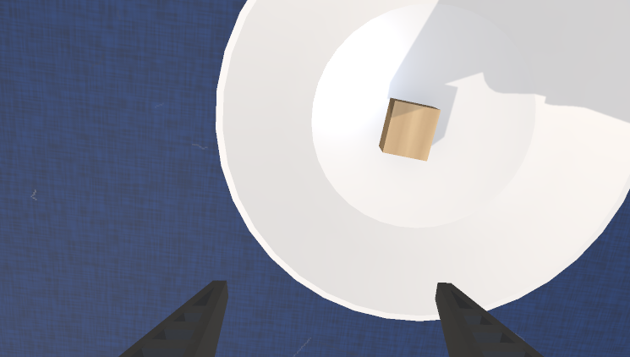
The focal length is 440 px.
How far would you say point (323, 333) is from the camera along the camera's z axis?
0.804 ft

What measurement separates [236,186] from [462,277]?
11.9 cm

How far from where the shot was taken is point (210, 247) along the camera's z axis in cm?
23.3

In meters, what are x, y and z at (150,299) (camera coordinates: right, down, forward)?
(-0.089, 0.066, 0.242)

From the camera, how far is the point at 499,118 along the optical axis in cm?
20.7

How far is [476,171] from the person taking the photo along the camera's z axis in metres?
0.21

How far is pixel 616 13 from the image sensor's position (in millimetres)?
177

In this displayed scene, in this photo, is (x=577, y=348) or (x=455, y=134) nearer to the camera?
(x=455, y=134)

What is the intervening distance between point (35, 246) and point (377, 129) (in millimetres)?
188

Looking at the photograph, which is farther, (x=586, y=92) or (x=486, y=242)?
(x=486, y=242)

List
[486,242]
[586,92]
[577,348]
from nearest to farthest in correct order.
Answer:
[586,92], [486,242], [577,348]

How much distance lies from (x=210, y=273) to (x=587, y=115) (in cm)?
20.1

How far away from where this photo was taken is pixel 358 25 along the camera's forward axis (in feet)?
0.65

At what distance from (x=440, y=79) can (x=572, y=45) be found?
0.06m

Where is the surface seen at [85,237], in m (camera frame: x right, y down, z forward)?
(-0.120, 0.031, 0.233)

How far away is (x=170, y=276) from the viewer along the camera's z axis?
238 mm

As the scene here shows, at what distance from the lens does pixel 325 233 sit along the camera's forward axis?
216mm
